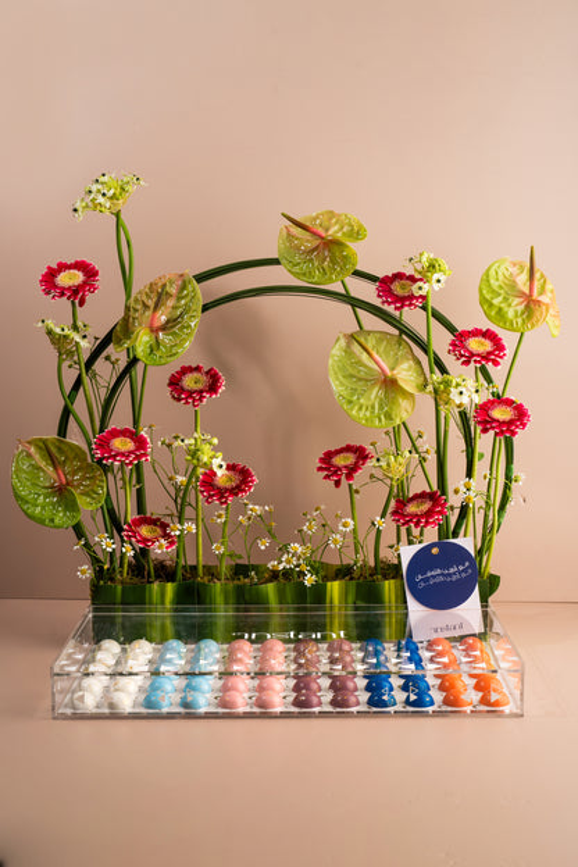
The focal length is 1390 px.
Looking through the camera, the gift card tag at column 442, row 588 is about 141.3 cm away.
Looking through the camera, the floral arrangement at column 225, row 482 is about 140.1 cm away.
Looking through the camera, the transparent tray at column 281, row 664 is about 133.4 cm away.
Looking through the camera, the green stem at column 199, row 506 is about 143.1 cm away.
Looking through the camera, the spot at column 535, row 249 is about 155.8 cm away.
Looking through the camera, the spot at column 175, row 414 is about 159.6 cm away.
